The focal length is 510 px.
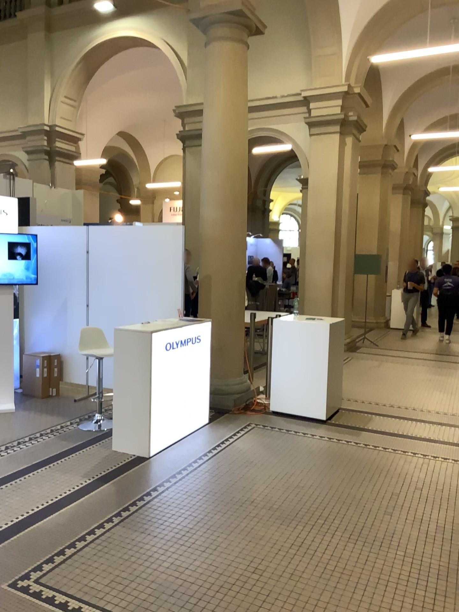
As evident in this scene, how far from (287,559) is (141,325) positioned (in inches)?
86.0

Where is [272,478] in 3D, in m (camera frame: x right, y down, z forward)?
(0.30, 1.26, 3.68)

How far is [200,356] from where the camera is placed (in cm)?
479

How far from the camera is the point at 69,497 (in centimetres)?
333

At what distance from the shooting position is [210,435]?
4555mm

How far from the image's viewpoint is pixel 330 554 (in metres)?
2.75

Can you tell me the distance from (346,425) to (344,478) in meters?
1.15

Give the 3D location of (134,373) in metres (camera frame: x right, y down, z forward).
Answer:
(-0.78, 0.55, 4.10)

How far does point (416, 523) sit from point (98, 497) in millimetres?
2007

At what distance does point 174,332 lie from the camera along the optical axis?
436cm

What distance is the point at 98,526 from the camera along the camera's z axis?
9.72ft

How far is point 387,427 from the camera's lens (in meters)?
4.72

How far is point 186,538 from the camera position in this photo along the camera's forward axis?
2.86 meters

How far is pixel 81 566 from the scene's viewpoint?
2.57 m

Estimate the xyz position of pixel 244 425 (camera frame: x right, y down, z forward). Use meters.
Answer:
(0.13, 1.15, 4.82)

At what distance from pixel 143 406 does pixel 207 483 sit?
0.85 m
